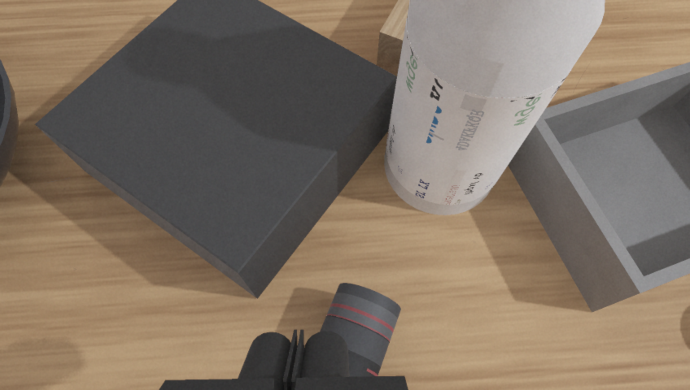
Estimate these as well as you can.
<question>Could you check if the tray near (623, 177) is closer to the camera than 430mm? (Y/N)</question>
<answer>Y</answer>
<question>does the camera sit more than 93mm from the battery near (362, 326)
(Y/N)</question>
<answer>Y</answer>
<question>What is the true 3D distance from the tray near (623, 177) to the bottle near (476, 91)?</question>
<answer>163mm</answer>
